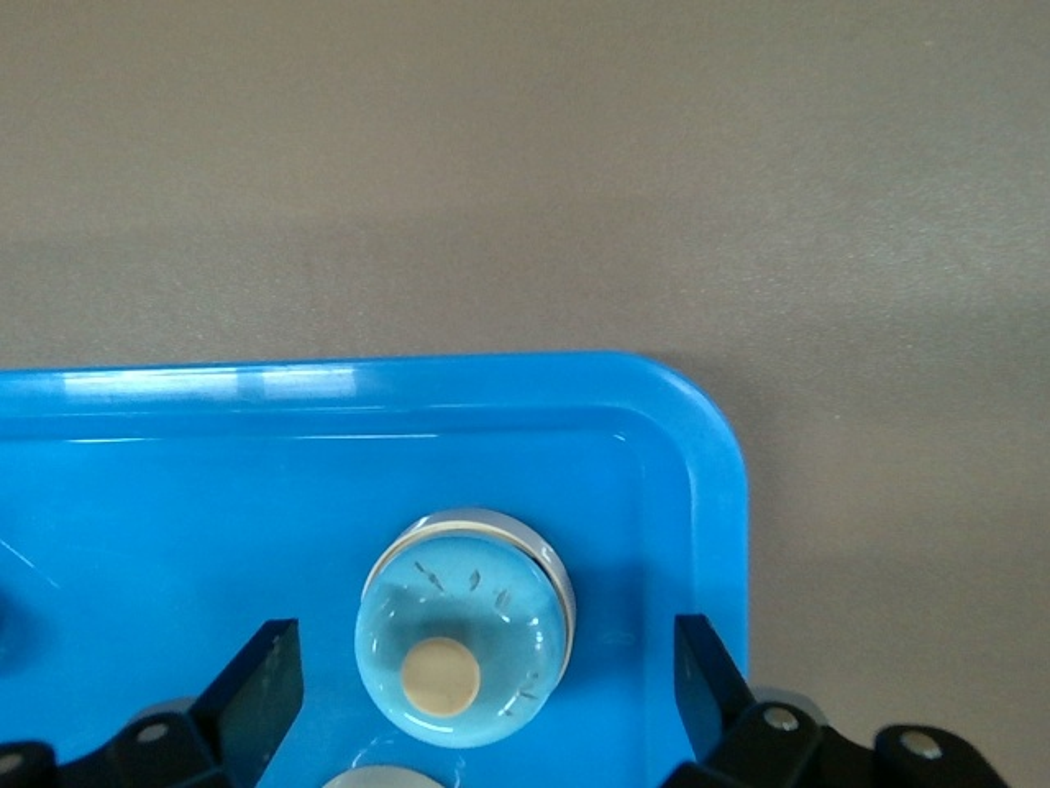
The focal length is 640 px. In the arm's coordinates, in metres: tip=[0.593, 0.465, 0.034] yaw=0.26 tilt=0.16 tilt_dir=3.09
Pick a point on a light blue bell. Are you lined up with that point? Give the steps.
Light blue bell: at (466, 632)
Where the gripper would land: (487, 627)
Gap right in the picture ≈ -0.004 m
Gap up in the picture ≈ 0.001 m
Picture right, in the arm's axes = (cos(yaw), sin(yaw)) = (cos(0.26), sin(0.26)) = (0.966, 0.257)
Picture up, in the arm's axes = (-sin(yaw), cos(yaw)) = (-0.257, 0.966)
Move = gap right × picture right + gap up × picture up = -0.004 × (0.966, 0.257) + 0.001 × (-0.257, 0.966) = (-0.004, 0.000) m
New position = tip + move = (0.593, 0.465) + (-0.004, 0.000) = (0.589, 0.465) m
Length of the move = √((-0.004)² + 0.000²) = 0.004 m
Lined up (within 0.02 m)? 0.004 < 0.02, so yes
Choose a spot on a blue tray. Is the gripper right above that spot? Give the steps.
Blue tray: at (707, 476)
Where the gripper would land: (487, 627)
Gap right in the picture ≈ 0.056 m
Gap up in the picture ≈ 0.039 m
Picture right, in the arm's axes = (cos(yaw), sin(yaw)) = (cos(0.26), sin(0.26)) = (0.966, 0.257)
Picture up, in the arm's axes = (-sin(yaw), cos(yaw)) = (-0.257, 0.966)
Move = gap right × picture right + gap up × picture up = 0.056 × (0.966, 0.257) + 0.039 × (-0.257, 0.966) = (0.044, 0.052) m
New position = tip + move = (0.593, 0.465) + (0.044, 0.052) = (0.637, 0.517) m
Length of the move = √(0.044² + 0.052²) = 0.068 m
Lined up (within 0.02 m)? 0.068 ≥ 0.02, so no
